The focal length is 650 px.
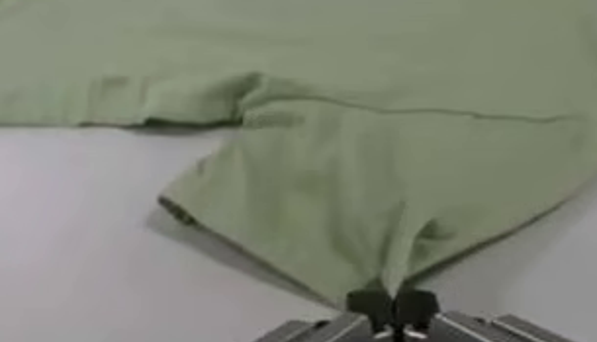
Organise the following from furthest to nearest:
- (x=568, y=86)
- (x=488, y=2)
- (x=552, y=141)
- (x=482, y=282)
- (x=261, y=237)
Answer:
(x=488, y=2) → (x=568, y=86) → (x=552, y=141) → (x=261, y=237) → (x=482, y=282)

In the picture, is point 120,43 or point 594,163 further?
point 120,43

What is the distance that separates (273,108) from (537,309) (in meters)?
0.18

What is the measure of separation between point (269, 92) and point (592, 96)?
18.2 centimetres

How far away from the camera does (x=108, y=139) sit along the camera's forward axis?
380 millimetres

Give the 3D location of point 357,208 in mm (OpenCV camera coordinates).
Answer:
(26, 16, 282)

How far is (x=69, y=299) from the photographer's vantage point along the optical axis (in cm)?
27.5

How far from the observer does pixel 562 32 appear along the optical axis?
41.1cm

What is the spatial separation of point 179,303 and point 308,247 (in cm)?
5.5

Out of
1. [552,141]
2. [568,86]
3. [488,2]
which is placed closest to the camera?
[552,141]

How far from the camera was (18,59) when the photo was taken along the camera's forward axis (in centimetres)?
49.4

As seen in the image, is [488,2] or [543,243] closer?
[543,243]

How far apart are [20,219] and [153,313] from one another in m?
0.10

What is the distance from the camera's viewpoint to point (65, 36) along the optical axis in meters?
0.52

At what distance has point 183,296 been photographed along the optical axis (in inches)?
10.49

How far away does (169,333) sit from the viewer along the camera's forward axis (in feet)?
0.82

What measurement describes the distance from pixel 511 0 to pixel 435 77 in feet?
0.43

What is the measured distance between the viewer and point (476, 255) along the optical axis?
259 millimetres

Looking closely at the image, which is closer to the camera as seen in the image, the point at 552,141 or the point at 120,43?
the point at 552,141

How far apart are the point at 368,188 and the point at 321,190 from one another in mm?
22

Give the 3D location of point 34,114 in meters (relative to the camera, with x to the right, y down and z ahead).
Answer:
(-0.160, -0.035, 0.417)

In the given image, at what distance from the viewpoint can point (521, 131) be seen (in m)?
0.33

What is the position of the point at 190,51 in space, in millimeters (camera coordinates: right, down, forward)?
(-73, -83, 459)
